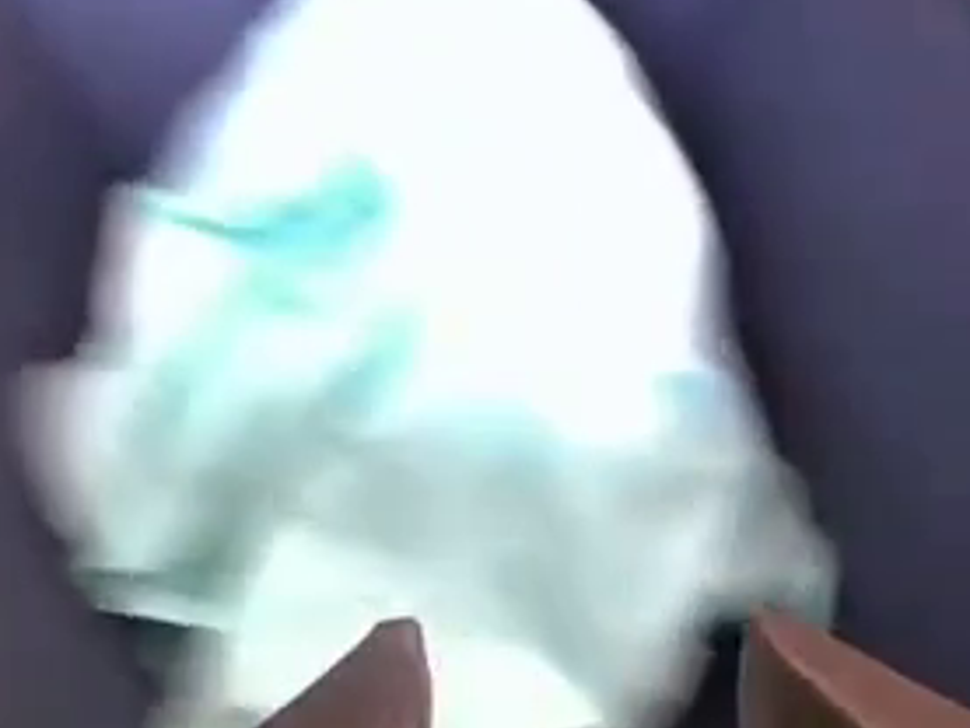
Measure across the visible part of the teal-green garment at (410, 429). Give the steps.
True span ≈ 23.1 cm
Edge pixels: (194, 635), (684, 170)
Span in the image = √((684 − 194)² + (635 − 170)²) = 676 px
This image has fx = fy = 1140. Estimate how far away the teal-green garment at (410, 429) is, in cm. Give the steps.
Distance from the camera = focal length × true span ÷ span in the image = 1140 × 23.1 ÷ 676 = 39.0 cm
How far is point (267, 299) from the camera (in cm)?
38.7
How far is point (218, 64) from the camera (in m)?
0.411
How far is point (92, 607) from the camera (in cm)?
37.5
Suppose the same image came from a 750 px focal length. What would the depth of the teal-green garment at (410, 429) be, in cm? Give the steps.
Distance from the camera = focal length × true span ÷ span in the image = 750 × 23.1 ÷ 676 = 25.6 cm
